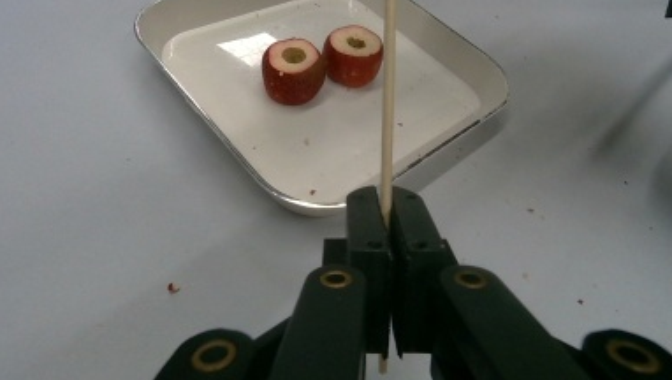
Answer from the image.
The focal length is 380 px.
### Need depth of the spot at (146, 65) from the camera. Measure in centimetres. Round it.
19 cm

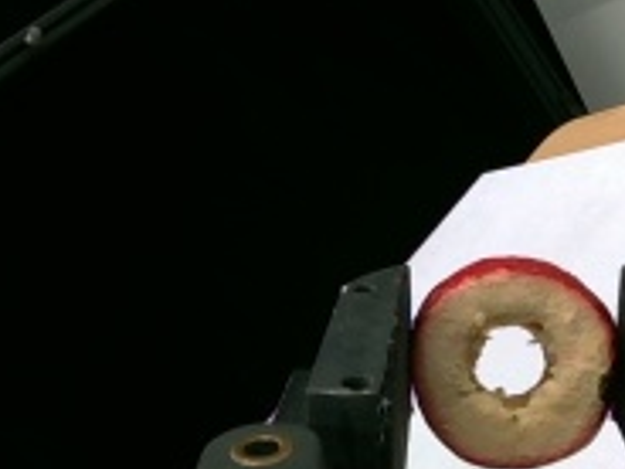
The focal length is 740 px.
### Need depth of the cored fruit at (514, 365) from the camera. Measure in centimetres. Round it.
35 cm

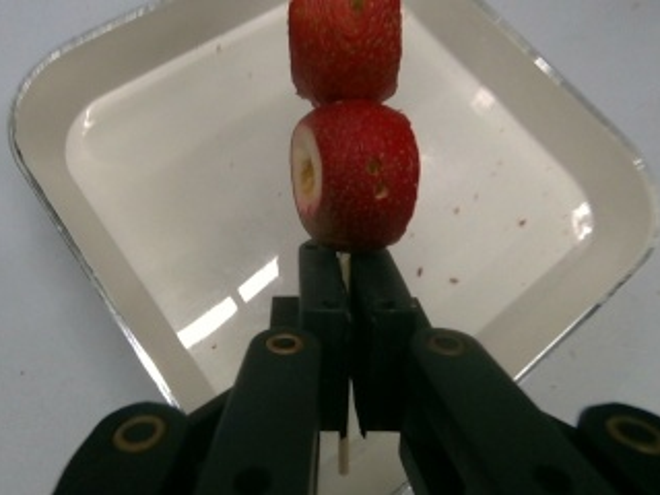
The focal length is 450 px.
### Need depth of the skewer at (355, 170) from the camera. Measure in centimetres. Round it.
8 cm

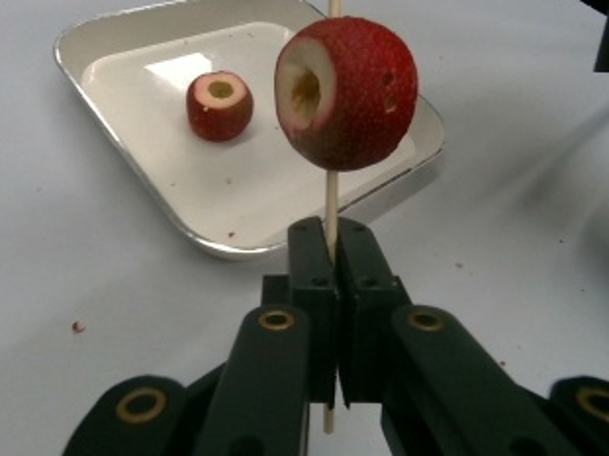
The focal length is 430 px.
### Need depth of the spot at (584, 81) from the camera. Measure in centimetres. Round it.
33 cm

